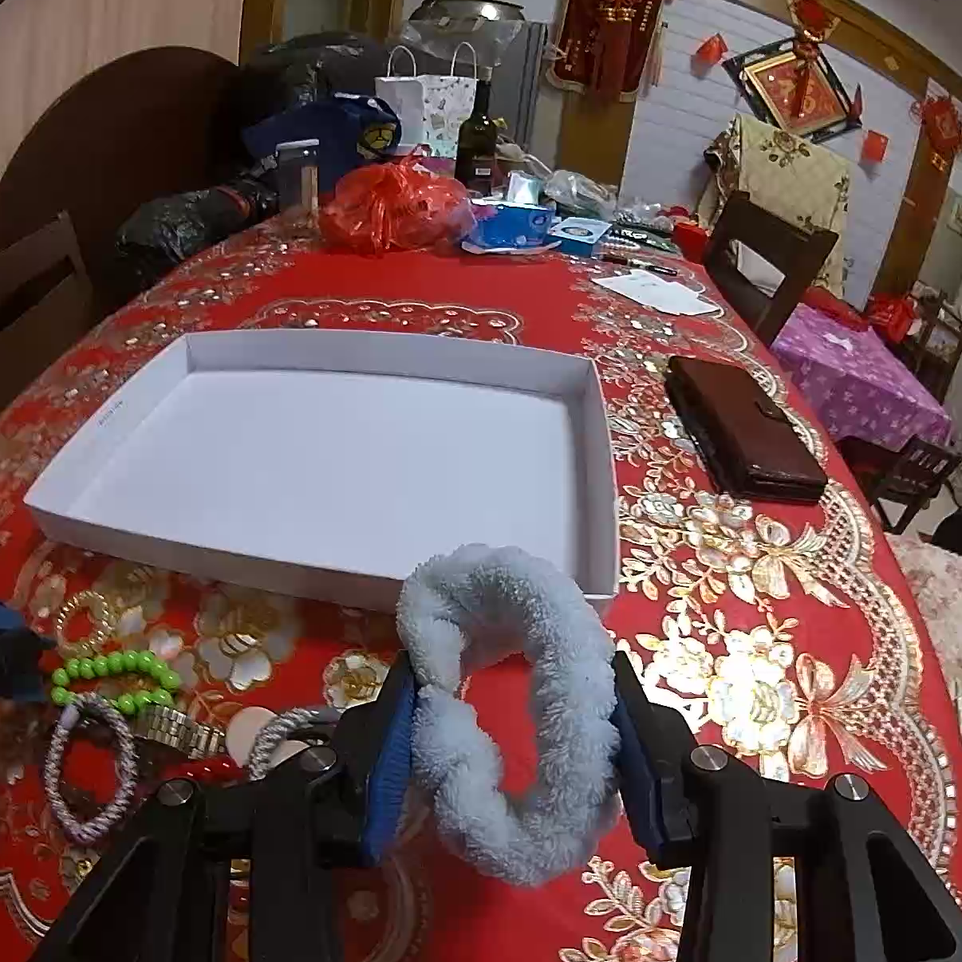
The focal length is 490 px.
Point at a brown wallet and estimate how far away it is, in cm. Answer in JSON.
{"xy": [752, 451], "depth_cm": 30.2}
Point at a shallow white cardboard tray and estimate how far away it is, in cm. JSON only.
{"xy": [282, 461], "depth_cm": 27.1}
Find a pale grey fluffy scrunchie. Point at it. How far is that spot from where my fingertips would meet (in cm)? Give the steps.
Where the fingertips would meet: pixel (505, 676), depth ≈ 12.9 cm
Pale grey fluffy scrunchie: pixel (478, 605), depth ≈ 11.3 cm
Forward = object depth - fingertip depth = 11.3 - 12.9 = -1.6 cm
Right of the fingertips ≈ -0.6 cm
Down from the fingertips ≈ -2.1 cm
Total distance = √(forward² + right² + down²) = √((-1.6)² + (-0.6)² + (-2.1)²) = 2.7 cm
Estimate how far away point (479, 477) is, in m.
0.279
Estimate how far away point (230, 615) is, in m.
0.202
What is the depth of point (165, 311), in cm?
44.7
